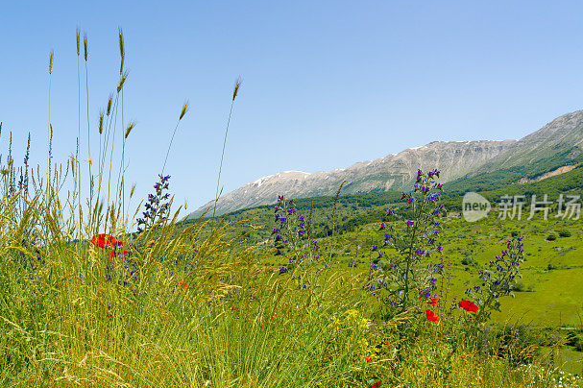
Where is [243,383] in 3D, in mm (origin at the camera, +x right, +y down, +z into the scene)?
(-277, 1103, 2186)

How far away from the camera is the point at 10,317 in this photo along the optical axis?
2.51 metres

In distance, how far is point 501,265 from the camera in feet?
16.3

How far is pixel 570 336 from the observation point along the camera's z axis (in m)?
3.84

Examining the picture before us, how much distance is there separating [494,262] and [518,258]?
31cm

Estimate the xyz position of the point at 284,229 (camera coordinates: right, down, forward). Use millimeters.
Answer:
(-90, 490, 5208)

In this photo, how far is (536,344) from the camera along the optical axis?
12.3ft

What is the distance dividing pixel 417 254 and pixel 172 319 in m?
3.59

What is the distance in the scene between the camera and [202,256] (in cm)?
283

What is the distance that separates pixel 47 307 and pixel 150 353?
904 millimetres

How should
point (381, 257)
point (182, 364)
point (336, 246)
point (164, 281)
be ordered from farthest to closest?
point (381, 257) > point (336, 246) > point (164, 281) > point (182, 364)

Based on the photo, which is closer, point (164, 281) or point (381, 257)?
point (164, 281)

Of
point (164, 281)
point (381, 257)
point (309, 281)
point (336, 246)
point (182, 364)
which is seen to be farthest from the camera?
point (381, 257)

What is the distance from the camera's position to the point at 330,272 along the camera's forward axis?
142 inches

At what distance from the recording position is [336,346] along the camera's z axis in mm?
2841

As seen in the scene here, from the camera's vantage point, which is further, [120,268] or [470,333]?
[470,333]

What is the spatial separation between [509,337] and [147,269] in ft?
12.7

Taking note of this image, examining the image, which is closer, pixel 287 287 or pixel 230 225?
pixel 287 287

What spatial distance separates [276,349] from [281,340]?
121 mm

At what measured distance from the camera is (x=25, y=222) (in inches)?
97.3

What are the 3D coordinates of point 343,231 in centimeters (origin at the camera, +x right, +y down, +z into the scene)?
(58, 43, 428)

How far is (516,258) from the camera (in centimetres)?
500

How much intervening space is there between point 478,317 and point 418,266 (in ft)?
4.87
